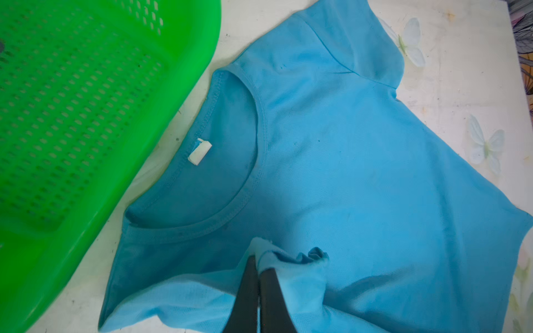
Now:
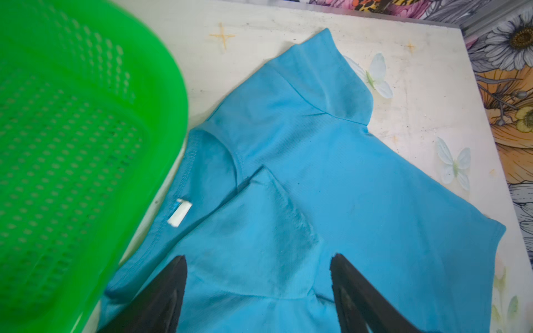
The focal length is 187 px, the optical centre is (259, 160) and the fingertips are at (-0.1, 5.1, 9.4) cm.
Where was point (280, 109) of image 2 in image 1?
[305, 62]
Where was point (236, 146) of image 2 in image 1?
[259, 92]
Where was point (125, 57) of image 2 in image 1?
out of view
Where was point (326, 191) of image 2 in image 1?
[346, 153]
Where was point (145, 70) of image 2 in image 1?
out of view
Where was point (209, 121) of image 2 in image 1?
[234, 63]
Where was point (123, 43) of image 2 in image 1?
out of view
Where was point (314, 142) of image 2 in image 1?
[338, 100]
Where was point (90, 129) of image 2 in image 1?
[117, 58]
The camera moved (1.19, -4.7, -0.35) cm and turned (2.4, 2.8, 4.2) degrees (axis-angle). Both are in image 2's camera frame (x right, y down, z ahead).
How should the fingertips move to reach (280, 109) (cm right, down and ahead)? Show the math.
Same point in image 1: (305, 62)
Lens distortion: small, but non-square pixels can throw off triangulation
Depth ≈ 25.5 cm
Right of the camera ≈ 2.7 cm
Down from the camera ≈ -6.5 cm
Offset = (right, down, depth) - fingertips = (2.7, -6.5, 25.5) - (-0.1, 5.1, 9.4) = (2.8, -11.6, 16.1) cm
If I closed now, would that point be between the fingertips? no
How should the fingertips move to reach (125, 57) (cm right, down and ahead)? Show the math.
Same point in image 1: out of view, so can't triangulate
Depth ≈ 13.5 cm
Right of the camera ≈ -9.7 cm
Down from the camera ≈ -7.0 cm
Offset = (right, down, depth) - fingertips = (-9.7, -7.0, 13.5) - (-0.1, 5.1, 9.4) = (-9.6, -12.1, 4.1) cm
If I closed now, would that point be between the fingertips? no
